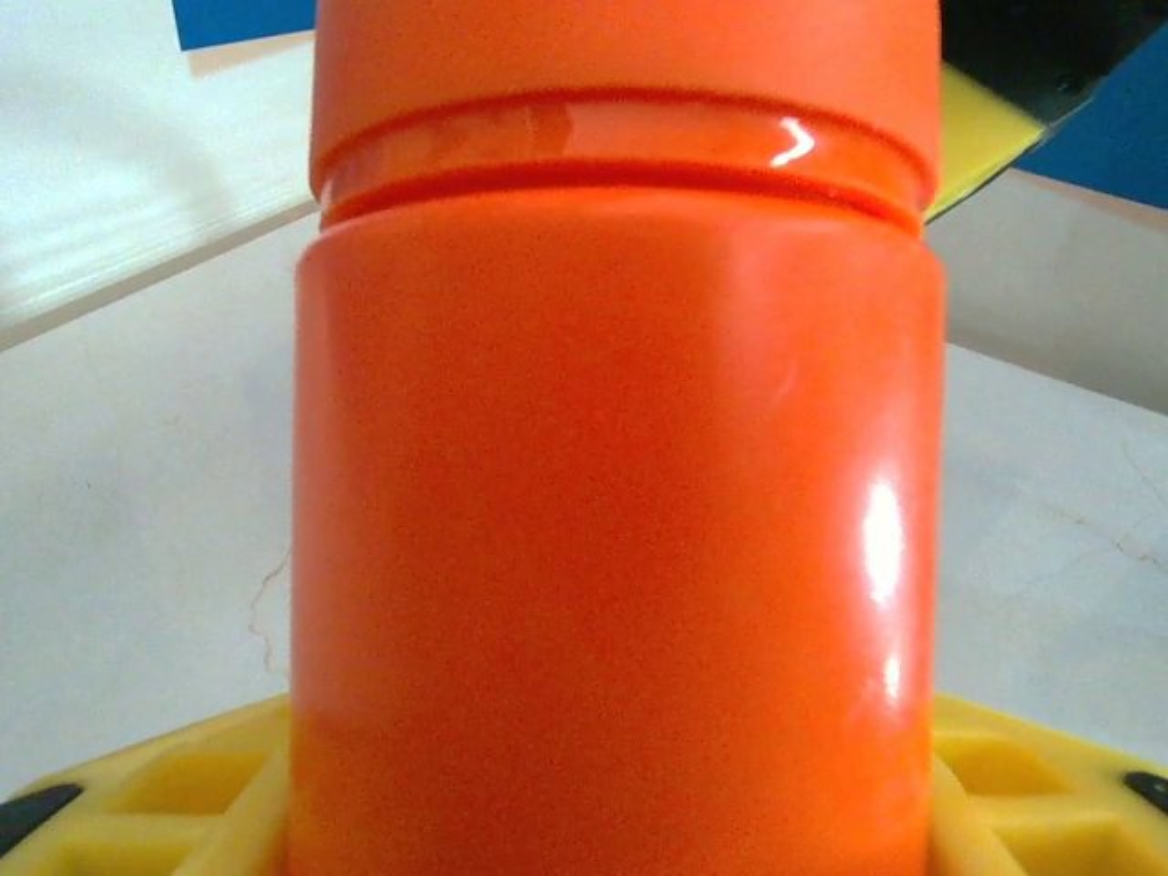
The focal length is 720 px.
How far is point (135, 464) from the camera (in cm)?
34.8
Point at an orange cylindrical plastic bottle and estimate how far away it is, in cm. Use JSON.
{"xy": [617, 347], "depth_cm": 4.9}
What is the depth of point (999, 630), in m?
0.351
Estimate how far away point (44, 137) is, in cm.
39.6
